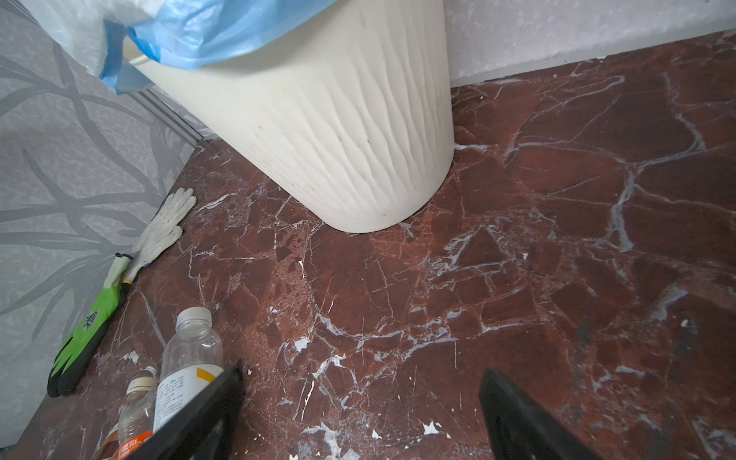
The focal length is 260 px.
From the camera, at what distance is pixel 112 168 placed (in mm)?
615

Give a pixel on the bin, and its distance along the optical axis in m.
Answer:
(338,139), 0.198 m

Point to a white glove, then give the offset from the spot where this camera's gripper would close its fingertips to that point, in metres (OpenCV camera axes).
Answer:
(163, 231), offset (-0.417, -0.052, 0.461)

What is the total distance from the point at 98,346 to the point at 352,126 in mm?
628

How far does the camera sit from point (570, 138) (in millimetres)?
269

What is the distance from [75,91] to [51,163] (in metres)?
0.156

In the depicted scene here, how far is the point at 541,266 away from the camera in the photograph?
0.231m

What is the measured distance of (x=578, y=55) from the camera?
0.321 meters

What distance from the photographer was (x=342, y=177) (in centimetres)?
23.3

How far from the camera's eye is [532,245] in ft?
0.794

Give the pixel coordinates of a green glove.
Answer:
(87, 331)

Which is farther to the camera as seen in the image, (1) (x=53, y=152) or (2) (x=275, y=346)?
(1) (x=53, y=152)

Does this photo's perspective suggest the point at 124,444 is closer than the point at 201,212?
Yes

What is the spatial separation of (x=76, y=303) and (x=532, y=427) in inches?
33.51

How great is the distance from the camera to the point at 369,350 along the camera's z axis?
10.44 inches

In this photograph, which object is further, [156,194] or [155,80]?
[156,194]

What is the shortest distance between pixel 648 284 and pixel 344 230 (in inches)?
11.03

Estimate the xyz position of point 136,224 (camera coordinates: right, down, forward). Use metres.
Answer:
(-0.565, -0.019, 0.660)

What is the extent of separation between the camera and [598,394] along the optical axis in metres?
0.183

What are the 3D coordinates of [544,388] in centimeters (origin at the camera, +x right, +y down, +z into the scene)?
(14.1, 11.1, 19.6)
